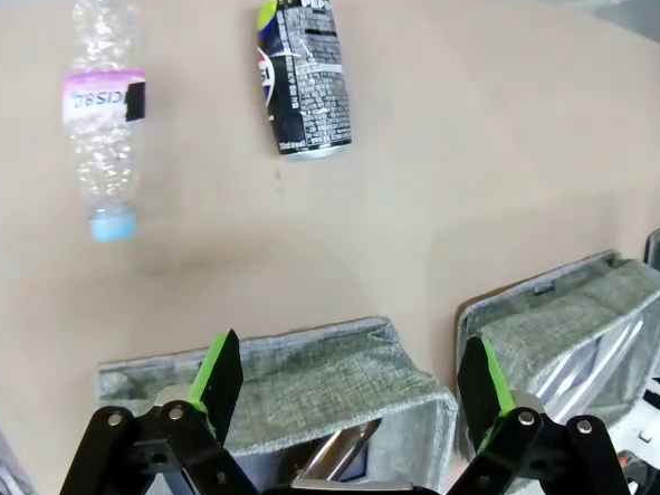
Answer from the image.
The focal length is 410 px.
[request] which one closer to camera, the spot at 226,324 or the spot at 254,434? Answer in JSON.
[reply] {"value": "spot at 254,434"}
[request] Depth of the spot at 213,180 from the viewer? Give it in mm. Answer in JSON.
[reply] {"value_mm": 293}
[request] Depth-wise, the spot at 438,465 or the spot at 57,168: which comes first? Answer in JSON.
[reply] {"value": "spot at 57,168"}
[request] what is distance of the spot at 11,436 to the camera
Give it in mm. Answer in JSON.
[reply] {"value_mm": 280}
[request] Depth reading at the spot at 622,314? Give it in mm. Answer in JSON.
[reply] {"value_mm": 314}
